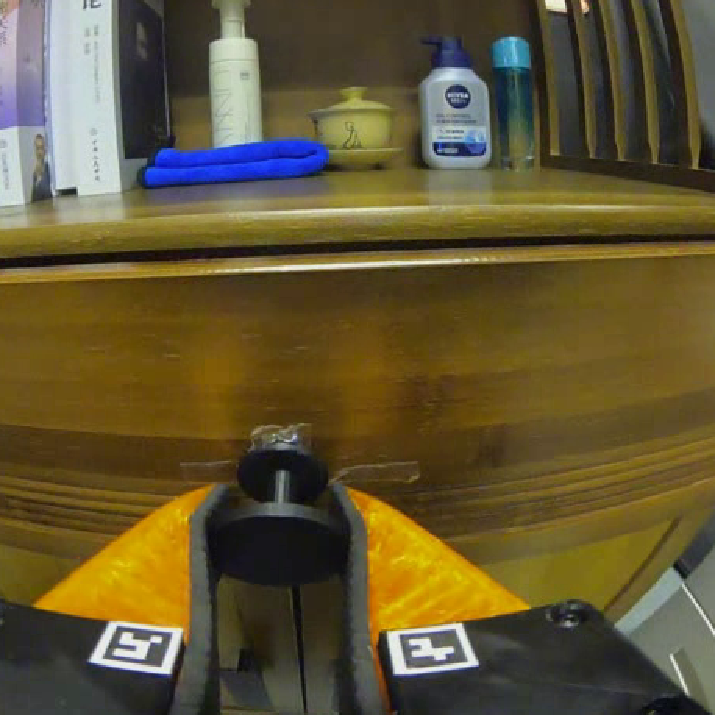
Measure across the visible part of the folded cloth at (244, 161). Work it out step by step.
Actual size ≈ 13.4 cm
Opposite edges: (145, 169), (330, 155)
Apparent size = √((330 - 145)² + (169 - 155)²) = 186 px
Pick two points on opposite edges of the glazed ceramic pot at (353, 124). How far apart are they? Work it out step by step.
Actual size ≈ 6.6 cm
Opposite edges: (315, 132), (392, 126)
Apparent size = √((392 - 315)² + (132 - 126)²) = 77 px
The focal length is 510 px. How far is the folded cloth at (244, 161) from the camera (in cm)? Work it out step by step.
Distance = focal length × actual size / apparent size = 510 × 13.4 / 186 = 36.7 cm
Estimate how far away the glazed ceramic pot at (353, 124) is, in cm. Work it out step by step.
Distance = focal length × actual size / apparent size = 510 × 6.6 / 77 = 43.7 cm
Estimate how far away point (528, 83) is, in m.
0.389
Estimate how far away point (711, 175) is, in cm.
23.3
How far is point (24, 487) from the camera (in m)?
0.178
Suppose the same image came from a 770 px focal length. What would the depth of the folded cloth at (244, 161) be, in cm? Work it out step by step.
Distance = focal length × actual size / apparent size = 770 × 13.4 / 186 = 55.5 cm
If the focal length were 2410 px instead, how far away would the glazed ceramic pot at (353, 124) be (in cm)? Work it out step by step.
Distance = focal length × actual size / apparent size = 2410 × 6.6 / 77 = 206.6 cm
